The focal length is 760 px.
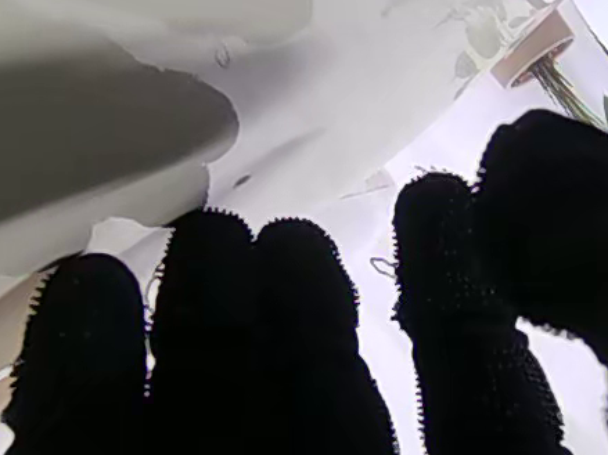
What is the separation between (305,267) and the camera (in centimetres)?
11.7

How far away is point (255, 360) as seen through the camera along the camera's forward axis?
10.7 centimetres

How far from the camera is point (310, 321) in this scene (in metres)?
0.112

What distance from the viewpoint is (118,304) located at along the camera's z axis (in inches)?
4.21

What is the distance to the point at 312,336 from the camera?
0.361ft

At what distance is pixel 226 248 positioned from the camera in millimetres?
114

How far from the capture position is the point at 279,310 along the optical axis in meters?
0.112

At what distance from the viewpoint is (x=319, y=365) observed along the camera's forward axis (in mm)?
108

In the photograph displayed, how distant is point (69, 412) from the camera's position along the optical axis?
0.097m
